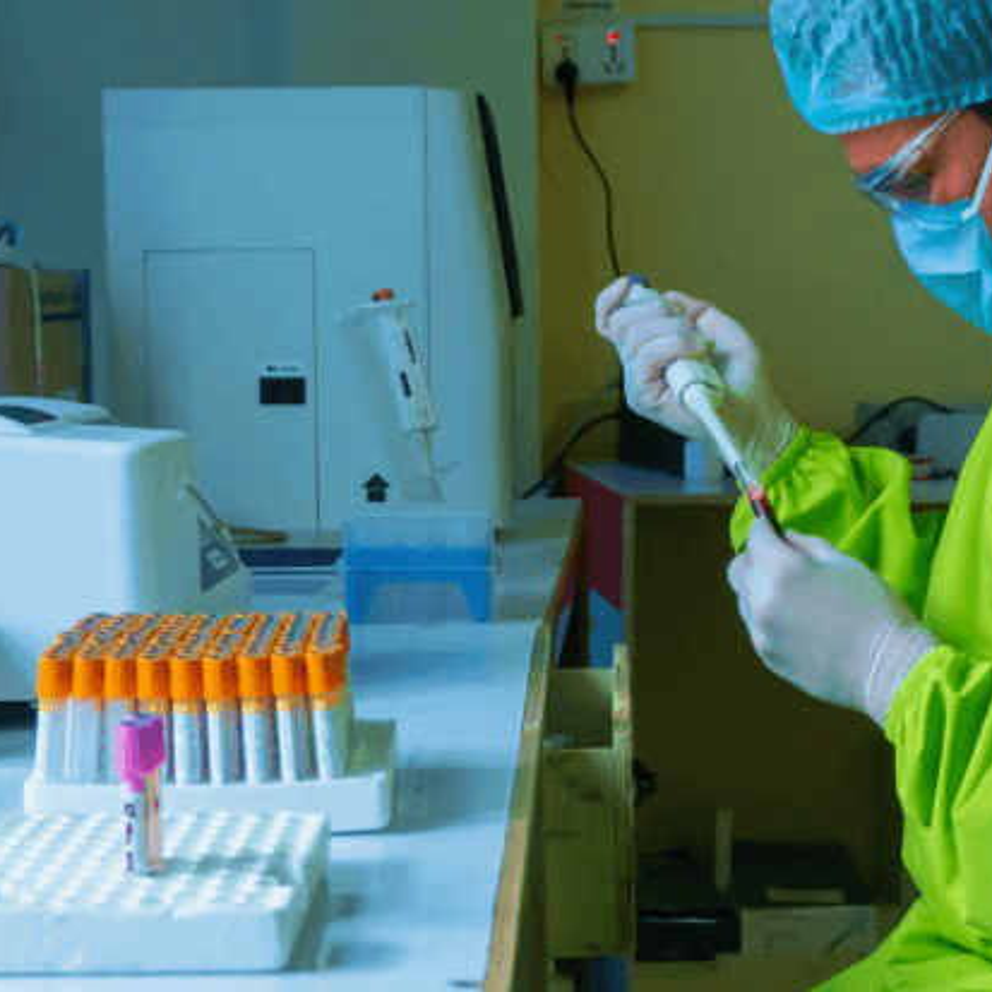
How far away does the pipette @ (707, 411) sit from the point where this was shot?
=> 1.65 m.
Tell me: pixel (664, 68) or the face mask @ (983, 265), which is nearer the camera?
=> The face mask @ (983, 265).
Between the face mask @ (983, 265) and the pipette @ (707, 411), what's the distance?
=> 0.26 m.
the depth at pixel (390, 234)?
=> 2.49 m.
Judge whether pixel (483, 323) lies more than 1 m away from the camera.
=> Yep.
